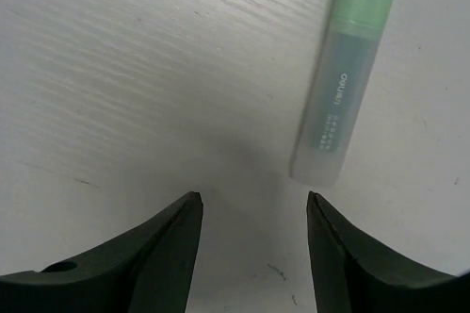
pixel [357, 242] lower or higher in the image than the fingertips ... lower
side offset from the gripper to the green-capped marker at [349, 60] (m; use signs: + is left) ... -0.041
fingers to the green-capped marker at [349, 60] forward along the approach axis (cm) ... 5.5
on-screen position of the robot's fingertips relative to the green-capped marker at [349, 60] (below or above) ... below
